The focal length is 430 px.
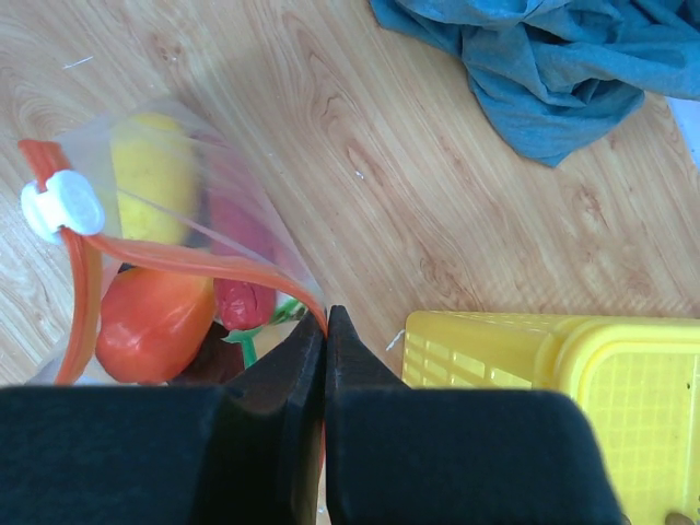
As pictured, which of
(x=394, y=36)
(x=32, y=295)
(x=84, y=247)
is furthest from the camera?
(x=394, y=36)

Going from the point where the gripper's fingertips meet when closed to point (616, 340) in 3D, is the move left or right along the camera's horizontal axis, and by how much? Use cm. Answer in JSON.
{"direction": "right", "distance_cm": 11.1}

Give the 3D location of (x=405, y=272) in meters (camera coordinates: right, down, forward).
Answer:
(0.054, 0.012, 0.398)

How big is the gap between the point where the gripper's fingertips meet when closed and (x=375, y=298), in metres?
0.245

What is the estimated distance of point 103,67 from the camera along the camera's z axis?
0.323 m

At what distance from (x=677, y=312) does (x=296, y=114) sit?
48.3 centimetres

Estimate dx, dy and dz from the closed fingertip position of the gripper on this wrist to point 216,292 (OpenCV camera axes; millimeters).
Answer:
(-60, -3, 67)

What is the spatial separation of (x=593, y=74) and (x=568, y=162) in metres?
0.121

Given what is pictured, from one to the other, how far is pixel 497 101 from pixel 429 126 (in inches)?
2.51

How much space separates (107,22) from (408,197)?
280mm

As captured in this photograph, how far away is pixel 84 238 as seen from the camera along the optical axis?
98mm

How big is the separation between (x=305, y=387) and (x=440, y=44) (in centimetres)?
38.8

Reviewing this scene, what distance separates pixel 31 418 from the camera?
0.032 m

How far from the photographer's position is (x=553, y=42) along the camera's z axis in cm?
32.9

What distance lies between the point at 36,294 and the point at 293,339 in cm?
30.6

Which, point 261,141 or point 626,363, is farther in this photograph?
point 626,363

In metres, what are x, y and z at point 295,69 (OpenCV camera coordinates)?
(-0.044, -0.162, 0.362)

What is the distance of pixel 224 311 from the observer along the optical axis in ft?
0.699

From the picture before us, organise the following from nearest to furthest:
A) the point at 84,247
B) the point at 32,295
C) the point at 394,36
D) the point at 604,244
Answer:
the point at 84,247
the point at 32,295
the point at 394,36
the point at 604,244

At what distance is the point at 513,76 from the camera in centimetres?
34.7

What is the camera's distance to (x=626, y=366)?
470 mm

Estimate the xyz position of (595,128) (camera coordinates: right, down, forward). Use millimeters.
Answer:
(235, -124, 399)

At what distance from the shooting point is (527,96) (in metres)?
0.369

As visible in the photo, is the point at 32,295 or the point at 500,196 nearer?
the point at 32,295

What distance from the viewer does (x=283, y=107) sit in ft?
1.184

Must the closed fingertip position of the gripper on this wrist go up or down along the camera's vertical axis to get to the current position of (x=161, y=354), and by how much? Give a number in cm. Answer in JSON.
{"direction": "down", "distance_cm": 2.8}

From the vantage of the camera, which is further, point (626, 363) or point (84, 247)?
point (626, 363)
